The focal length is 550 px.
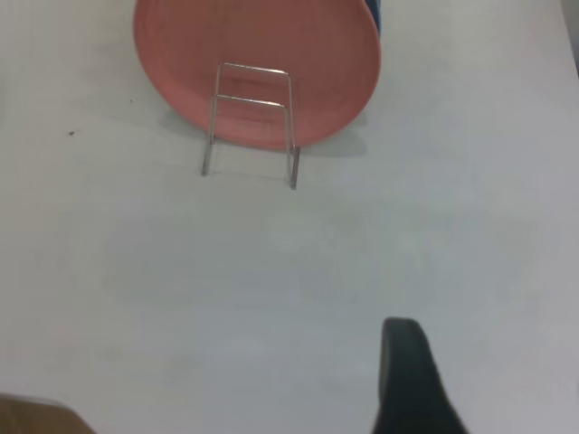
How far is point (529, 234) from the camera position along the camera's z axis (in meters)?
0.505

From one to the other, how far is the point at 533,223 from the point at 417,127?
0.145m

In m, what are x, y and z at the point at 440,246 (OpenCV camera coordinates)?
(0.139, 0.022, 0.493)

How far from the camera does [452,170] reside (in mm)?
538

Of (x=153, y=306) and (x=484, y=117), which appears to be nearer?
(x=153, y=306)

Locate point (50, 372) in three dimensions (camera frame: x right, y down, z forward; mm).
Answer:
(-175, 113, 414)

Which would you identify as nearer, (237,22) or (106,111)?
(237,22)

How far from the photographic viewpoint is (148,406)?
0.407 meters

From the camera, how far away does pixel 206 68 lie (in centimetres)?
51.2

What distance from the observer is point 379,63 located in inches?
18.05

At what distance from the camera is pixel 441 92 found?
589mm

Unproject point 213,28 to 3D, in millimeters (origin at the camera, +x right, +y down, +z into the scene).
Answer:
(-62, -170, 485)

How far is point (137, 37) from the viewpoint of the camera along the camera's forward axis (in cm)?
45.7

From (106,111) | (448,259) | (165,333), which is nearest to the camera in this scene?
(165,333)

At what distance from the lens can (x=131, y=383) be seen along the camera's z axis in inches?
16.29

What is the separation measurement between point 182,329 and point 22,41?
1.206 ft

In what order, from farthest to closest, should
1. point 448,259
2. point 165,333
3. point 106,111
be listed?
1. point 106,111
2. point 448,259
3. point 165,333

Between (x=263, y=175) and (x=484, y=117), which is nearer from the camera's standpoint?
(x=263, y=175)

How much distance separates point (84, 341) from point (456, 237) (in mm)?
327

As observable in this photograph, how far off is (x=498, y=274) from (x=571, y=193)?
126 mm

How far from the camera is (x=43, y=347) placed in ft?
1.389

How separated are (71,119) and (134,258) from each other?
16.7 cm

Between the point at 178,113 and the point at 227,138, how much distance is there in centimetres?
5.1
